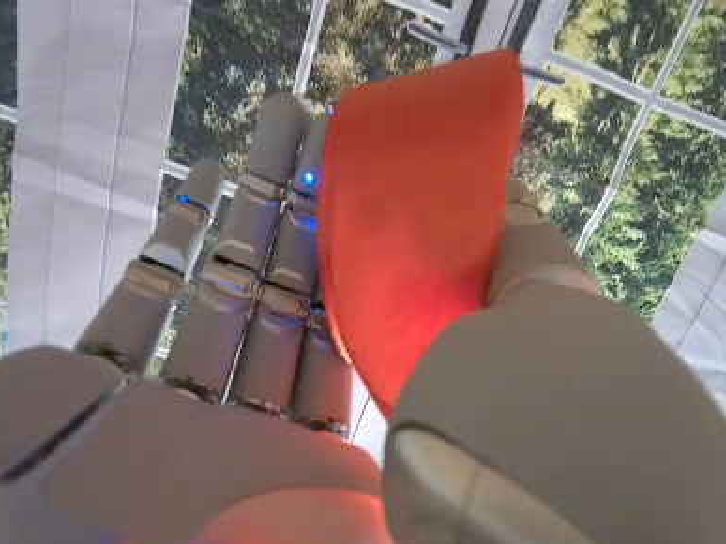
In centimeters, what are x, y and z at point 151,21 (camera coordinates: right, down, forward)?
(-20.2, -21.7, 39.1)

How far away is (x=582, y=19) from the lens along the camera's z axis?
1.410 feet

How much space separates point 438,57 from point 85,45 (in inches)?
13.27

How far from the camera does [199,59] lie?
40.2 cm

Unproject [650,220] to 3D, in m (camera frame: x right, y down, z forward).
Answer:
(0.302, -0.048, 0.488)

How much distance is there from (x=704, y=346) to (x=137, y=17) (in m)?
0.70

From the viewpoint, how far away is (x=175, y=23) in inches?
15.48

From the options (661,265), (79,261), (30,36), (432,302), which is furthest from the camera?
(661,265)

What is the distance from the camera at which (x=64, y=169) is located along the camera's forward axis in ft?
1.36

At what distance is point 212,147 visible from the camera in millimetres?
421

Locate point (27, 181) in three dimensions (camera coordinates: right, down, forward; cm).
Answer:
(-35.7, -9.0, 41.3)

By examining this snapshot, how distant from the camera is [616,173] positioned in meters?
0.47

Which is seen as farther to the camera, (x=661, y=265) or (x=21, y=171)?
(x=661, y=265)

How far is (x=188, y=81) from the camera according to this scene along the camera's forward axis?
0.41 meters

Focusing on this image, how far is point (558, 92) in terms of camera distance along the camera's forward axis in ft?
1.45

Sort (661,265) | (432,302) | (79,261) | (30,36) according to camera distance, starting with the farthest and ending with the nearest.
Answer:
(661,265), (79,261), (30,36), (432,302)

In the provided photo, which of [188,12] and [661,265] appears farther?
[661,265]

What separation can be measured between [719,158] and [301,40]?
1.440 feet

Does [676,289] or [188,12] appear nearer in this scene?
[188,12]

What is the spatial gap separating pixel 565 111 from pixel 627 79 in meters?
0.06

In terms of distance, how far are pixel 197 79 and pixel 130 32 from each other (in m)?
0.07

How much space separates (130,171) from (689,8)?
1.825ft

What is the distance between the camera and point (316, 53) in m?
0.41
